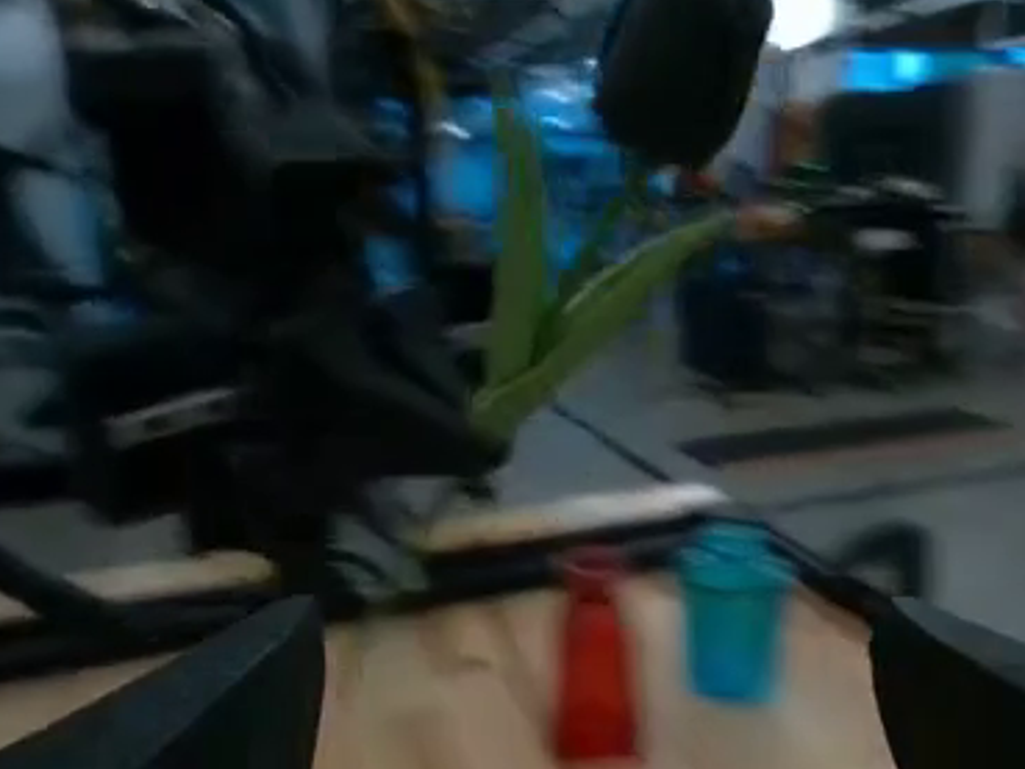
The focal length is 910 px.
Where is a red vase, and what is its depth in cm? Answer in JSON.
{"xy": [598, 659], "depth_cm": 47.2}
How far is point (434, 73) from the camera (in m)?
1.210
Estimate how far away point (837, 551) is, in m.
0.661
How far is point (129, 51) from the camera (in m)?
0.313
